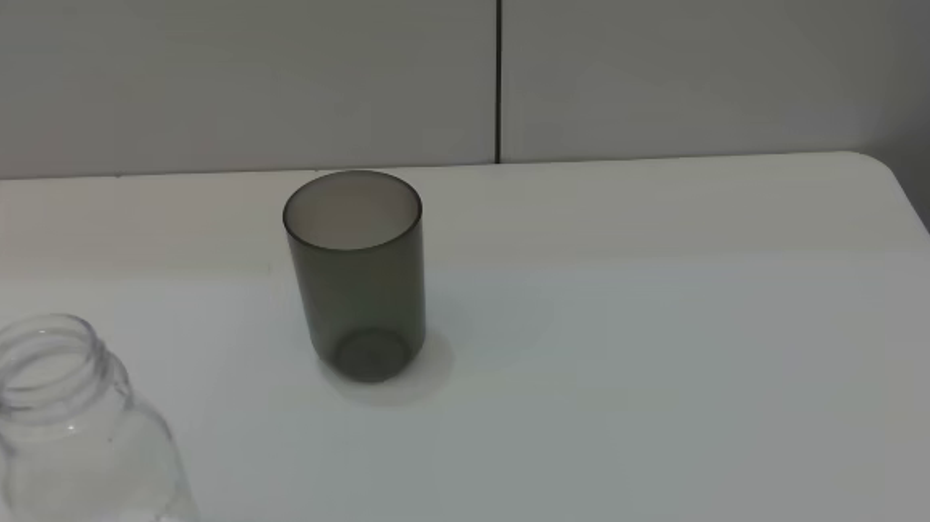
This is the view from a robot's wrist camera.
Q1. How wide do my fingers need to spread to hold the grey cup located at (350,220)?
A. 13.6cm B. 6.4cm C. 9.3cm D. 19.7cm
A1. B

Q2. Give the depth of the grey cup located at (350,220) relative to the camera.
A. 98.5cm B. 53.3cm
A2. B

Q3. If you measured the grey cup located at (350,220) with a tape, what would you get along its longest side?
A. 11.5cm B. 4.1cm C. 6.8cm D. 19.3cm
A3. A

